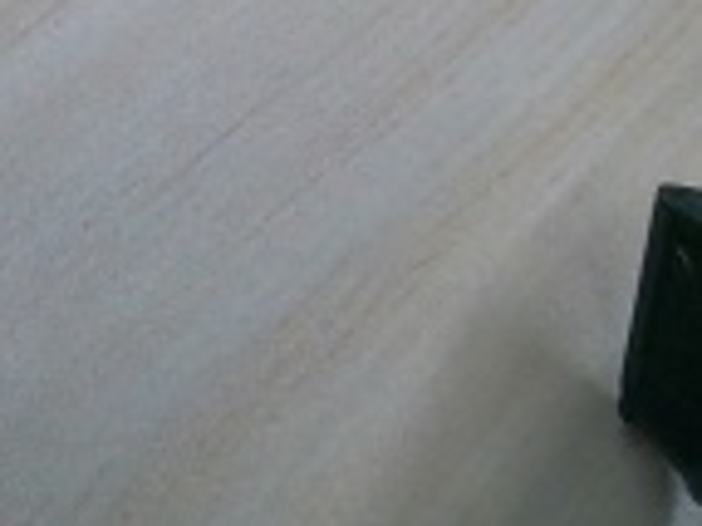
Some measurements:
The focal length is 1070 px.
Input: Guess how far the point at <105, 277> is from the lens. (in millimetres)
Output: Roughly 110 millimetres.
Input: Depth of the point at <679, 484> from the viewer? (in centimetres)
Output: Roughly 11.4 centimetres.
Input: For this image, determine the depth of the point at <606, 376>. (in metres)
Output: Roughly 0.117 metres.
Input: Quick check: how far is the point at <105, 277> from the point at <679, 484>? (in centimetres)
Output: Roughly 6.0 centimetres.
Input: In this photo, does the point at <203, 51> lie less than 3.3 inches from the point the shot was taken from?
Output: Nope.
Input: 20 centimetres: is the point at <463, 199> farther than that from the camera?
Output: Nope.
